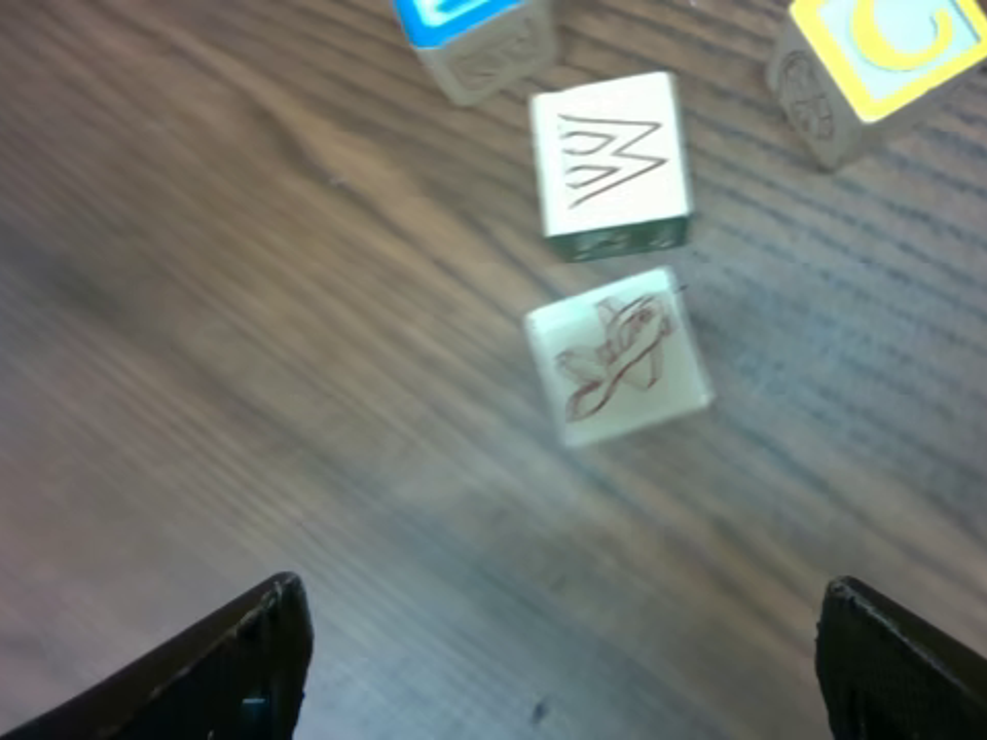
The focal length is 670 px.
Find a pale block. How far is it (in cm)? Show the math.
Position in the image: (617, 360)
Endpoints: (543, 382), (691, 336)
Size in pixels = √((691 − 543)² + (382 − 336)²) = 155 px
True size ≈ 3.0 cm
Distance = focal length × true size ÷ size in pixels = 670 × 3.0 ÷ 155 = 13.0 cm
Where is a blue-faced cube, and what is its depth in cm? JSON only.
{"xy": [480, 40], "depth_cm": 14.4}
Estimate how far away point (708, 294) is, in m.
0.16
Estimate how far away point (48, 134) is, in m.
0.19
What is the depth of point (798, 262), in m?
0.16
